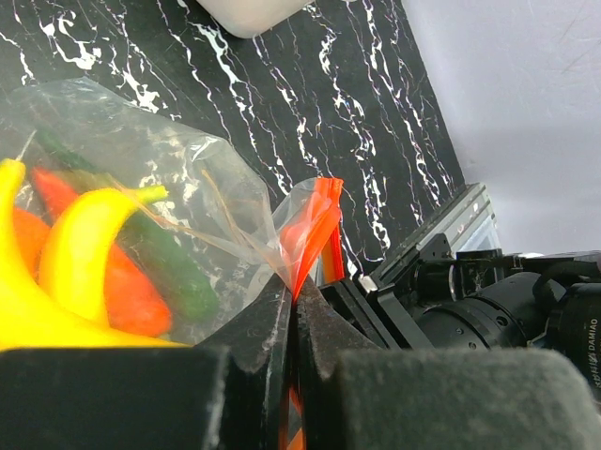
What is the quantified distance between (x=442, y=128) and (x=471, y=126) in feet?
0.21

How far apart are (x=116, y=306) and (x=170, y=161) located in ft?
0.39

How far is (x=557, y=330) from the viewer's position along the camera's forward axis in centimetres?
21.5

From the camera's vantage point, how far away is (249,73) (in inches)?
16.62

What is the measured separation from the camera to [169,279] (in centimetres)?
26.3

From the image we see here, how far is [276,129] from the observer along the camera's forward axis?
0.44 meters

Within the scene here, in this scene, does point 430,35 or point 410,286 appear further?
point 430,35

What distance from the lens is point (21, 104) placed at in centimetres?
27.9

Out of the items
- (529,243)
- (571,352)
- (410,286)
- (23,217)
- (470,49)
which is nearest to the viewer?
(571,352)

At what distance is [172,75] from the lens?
36.2cm

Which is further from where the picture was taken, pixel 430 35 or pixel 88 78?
pixel 430 35

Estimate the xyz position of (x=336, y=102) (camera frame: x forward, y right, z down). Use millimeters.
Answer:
(509, 45, -153)

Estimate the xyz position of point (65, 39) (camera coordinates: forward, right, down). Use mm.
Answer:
(305, -178, -141)

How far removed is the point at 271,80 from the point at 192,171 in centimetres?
18.0

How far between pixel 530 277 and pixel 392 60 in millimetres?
448

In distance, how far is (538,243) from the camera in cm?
72.9

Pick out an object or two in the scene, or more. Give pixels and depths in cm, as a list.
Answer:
- orange carrot [129, 295]: 24.9 cm
- orange-red zipper [319, 216]: 12.8 cm

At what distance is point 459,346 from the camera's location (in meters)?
0.20
